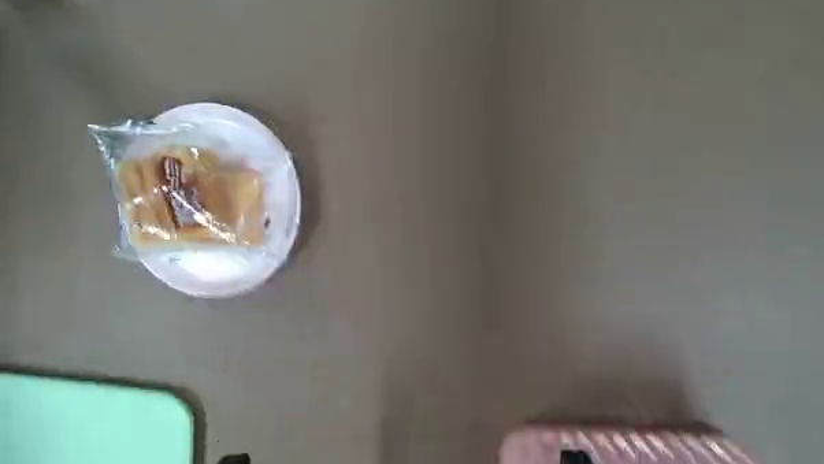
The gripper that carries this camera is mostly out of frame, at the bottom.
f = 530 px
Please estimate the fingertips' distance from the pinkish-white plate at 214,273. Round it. about 0.44 meters
